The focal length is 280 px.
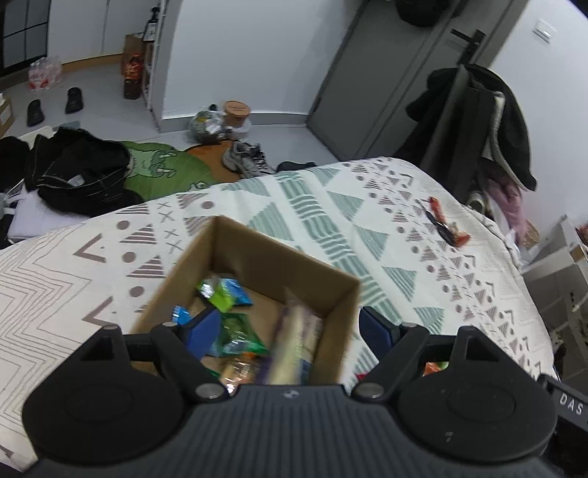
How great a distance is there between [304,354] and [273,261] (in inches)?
3.54

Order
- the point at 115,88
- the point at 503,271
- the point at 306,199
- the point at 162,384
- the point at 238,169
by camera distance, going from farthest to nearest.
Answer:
the point at 115,88
the point at 238,169
the point at 503,271
the point at 306,199
the point at 162,384

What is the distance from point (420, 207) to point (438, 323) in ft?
0.884

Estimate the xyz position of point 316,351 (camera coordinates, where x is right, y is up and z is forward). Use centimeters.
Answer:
(2.5, -10.2, 24.8)

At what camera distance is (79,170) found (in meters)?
0.586

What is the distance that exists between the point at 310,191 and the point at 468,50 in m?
1.016

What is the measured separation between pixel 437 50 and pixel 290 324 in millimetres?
1256

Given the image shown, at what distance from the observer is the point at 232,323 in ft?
0.761

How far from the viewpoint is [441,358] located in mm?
83

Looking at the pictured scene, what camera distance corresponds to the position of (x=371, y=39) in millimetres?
1052

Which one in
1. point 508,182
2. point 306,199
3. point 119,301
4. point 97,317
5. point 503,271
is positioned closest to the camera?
point 97,317

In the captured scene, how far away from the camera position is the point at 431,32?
80.3 cm

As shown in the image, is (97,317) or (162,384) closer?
(162,384)

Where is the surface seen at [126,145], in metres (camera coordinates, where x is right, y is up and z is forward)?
(-0.710, 0.434, 0.979)

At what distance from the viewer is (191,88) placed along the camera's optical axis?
3.360 ft

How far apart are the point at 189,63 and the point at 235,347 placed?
1.169 meters

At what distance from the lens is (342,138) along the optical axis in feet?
4.667

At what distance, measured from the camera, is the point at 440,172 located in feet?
2.245

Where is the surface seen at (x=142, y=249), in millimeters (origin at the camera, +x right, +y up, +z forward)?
(-174, -4, 290)

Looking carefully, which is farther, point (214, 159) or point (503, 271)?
point (214, 159)

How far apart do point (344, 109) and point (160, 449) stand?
156.2 cm

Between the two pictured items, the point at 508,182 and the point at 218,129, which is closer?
the point at 508,182

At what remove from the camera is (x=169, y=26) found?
0.777 meters
